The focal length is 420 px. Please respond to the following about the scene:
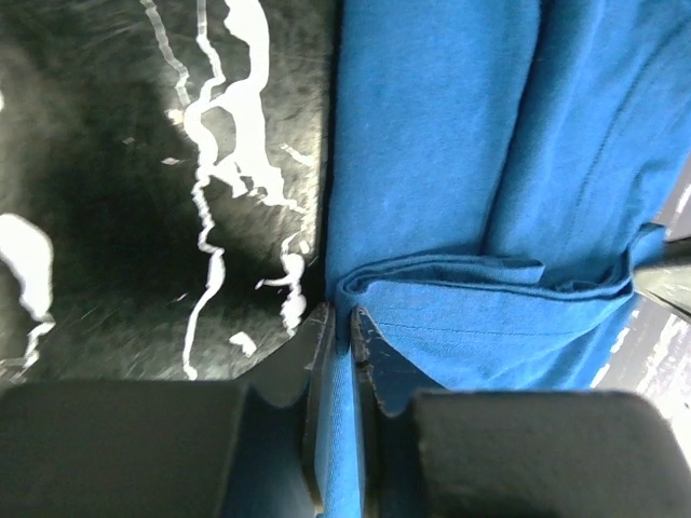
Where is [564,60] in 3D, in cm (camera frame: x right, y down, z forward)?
(7.9, -7.3, 15.1)

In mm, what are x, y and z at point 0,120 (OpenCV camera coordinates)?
(-69, -29, 83)

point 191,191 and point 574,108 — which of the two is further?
point 574,108

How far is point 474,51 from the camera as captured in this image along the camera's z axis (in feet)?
0.450

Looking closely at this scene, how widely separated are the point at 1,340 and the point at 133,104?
65 mm

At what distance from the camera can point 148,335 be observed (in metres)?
0.119

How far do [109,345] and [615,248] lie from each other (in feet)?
0.804

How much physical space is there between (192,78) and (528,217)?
14.1cm

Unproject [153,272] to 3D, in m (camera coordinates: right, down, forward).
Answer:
(-0.052, 0.003, 0.113)

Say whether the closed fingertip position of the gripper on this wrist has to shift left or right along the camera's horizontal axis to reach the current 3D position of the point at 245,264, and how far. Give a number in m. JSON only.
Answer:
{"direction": "left", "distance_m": 0.029}

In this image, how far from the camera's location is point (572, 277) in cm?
22.1

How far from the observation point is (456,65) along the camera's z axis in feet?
0.445

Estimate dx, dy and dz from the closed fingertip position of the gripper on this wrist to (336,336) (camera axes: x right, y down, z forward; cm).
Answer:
(-0.2, 0.7, 0.1)

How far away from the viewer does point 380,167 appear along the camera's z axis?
13.6cm

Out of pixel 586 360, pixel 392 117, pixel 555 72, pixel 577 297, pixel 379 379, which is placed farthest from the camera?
pixel 586 360

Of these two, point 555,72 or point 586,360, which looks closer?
point 555,72

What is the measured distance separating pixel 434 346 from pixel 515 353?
0.052 meters

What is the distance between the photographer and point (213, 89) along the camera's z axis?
0.335ft

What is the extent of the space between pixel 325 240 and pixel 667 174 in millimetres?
204

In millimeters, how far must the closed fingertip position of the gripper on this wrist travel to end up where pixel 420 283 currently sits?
33

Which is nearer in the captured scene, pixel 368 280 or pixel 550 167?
pixel 368 280

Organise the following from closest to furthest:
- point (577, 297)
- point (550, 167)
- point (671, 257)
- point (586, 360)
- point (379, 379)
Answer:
point (379, 379) < point (550, 167) < point (577, 297) < point (671, 257) < point (586, 360)

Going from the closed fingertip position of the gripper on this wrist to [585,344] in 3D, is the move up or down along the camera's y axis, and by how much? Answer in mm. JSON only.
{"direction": "down", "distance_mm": 30}

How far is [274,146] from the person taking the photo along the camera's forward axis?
116 mm

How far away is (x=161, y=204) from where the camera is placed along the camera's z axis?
107mm

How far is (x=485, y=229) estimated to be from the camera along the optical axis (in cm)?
17.4

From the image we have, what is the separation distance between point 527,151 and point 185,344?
140 millimetres
